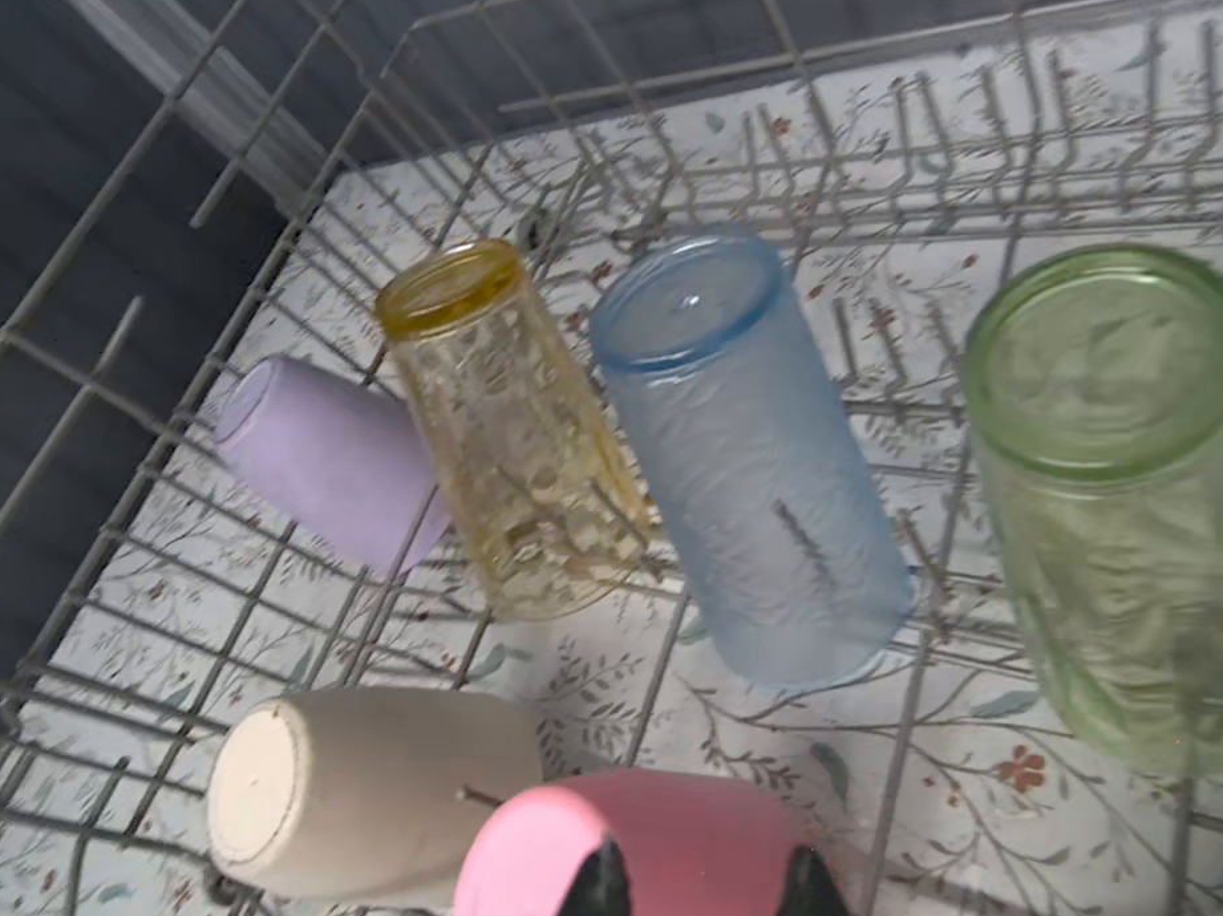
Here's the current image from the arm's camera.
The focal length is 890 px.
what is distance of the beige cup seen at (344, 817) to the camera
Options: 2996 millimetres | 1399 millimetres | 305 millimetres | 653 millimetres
305 millimetres
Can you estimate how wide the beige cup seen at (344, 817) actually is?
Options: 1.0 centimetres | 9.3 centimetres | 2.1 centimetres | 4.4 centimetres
9.3 centimetres
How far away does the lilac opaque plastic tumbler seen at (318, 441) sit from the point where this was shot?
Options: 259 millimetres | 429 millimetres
429 millimetres
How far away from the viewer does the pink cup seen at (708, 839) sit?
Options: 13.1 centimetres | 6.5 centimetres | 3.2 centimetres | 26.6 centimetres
26.6 centimetres
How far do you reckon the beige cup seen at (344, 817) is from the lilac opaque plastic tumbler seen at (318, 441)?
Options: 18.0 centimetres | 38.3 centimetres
18.0 centimetres
